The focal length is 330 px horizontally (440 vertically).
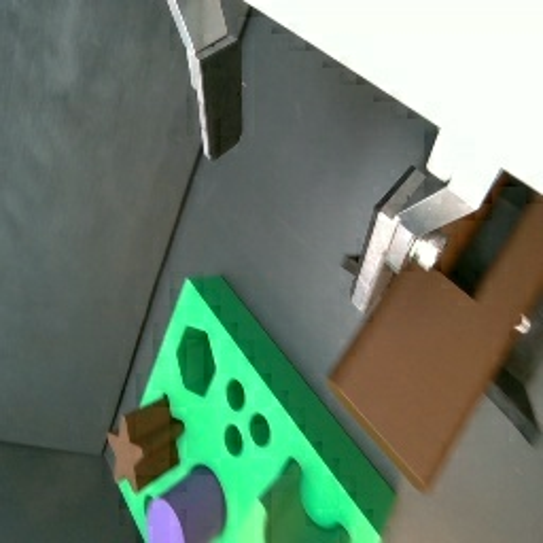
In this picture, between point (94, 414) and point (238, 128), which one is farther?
point (94, 414)

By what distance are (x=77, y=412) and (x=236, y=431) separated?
0.282 metres

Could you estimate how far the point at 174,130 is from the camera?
0.355 m

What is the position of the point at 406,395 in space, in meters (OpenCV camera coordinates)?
(0.071, 0.046, 0.167)

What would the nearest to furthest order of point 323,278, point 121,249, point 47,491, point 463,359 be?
1. point 463,359
2. point 323,278
3. point 121,249
4. point 47,491

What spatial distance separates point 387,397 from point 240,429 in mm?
160

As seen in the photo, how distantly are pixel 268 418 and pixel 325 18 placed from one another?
0.792ft

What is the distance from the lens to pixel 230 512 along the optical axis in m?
0.303

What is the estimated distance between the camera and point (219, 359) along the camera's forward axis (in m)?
0.303

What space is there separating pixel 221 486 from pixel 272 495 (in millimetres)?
95

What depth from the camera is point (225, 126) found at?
169 millimetres

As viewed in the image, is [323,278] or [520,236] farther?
[323,278]

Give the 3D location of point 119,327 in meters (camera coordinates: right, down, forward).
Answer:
(-0.188, 0.052, 0.428)

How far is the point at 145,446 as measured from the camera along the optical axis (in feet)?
0.974

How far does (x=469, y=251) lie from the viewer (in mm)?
231

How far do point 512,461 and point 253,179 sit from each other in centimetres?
27.2

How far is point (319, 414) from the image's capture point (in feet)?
0.942

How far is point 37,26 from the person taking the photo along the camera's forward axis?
0.303m

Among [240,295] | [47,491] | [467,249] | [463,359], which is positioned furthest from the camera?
[47,491]

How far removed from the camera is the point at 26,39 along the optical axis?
1.002 ft

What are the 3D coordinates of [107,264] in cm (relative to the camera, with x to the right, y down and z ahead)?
(-18.9, -0.9, 39.5)

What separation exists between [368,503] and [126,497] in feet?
0.963

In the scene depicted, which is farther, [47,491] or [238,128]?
[47,491]
